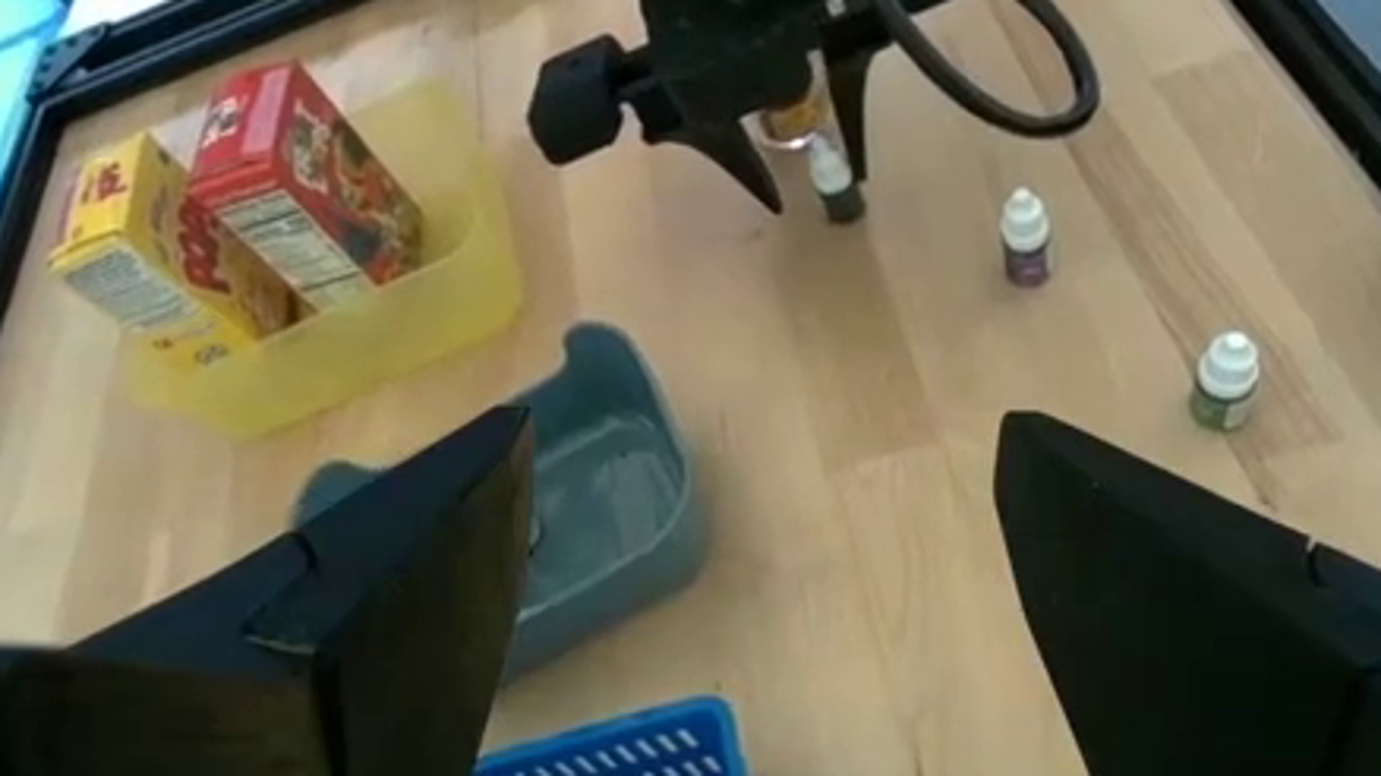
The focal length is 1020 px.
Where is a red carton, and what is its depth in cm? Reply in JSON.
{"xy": [291, 181], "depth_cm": 44.3}
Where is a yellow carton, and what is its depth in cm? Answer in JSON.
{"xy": [149, 260], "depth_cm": 44.2}
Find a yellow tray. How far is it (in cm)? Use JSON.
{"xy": [446, 307], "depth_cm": 46.9}
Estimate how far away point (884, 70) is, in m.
0.51
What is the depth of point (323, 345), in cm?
46.3
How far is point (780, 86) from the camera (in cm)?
35.9
